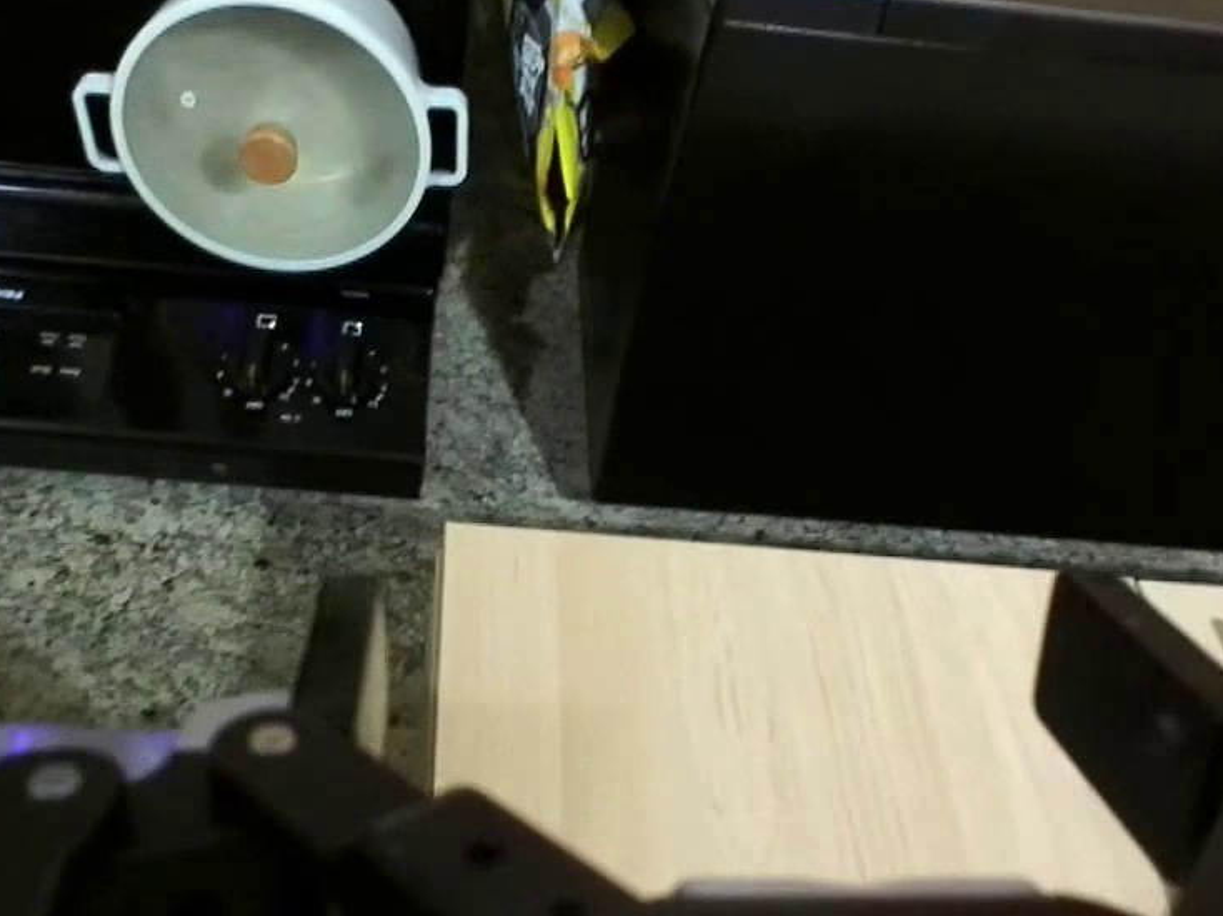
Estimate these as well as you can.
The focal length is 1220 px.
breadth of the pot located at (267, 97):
24cm
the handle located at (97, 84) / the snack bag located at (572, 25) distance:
38cm
